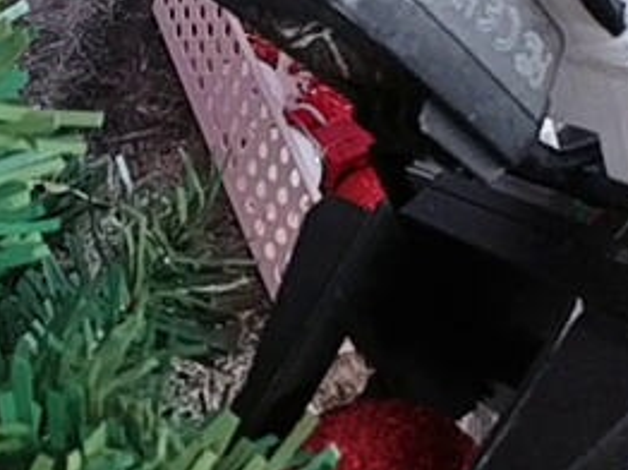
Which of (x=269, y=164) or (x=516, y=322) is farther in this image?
(x=269, y=164)

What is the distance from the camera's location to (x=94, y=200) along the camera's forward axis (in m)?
0.419

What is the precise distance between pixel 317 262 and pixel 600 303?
0.061 metres

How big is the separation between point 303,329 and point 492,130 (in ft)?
0.213

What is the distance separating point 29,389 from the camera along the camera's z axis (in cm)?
8.9

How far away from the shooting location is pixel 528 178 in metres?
0.155

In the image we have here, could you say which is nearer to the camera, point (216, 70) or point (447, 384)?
point (447, 384)

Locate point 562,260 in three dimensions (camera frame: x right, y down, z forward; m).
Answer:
(0.042, 0.004, 0.137)

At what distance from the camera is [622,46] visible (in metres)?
0.114

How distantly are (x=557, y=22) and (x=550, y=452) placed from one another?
2.52 inches

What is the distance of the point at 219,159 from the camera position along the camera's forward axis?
0.484 metres

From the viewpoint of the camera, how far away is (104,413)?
0.308ft

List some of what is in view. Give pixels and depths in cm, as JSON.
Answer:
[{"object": "pink basket", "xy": [231, 104], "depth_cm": 46.2}]

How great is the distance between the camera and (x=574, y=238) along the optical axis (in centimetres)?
13.9

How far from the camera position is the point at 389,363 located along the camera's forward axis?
173 mm

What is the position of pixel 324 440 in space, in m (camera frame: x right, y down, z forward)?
(0.002, 0.037, 0.145)

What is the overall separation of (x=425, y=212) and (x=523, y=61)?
0.176ft

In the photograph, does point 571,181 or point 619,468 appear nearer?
point 619,468
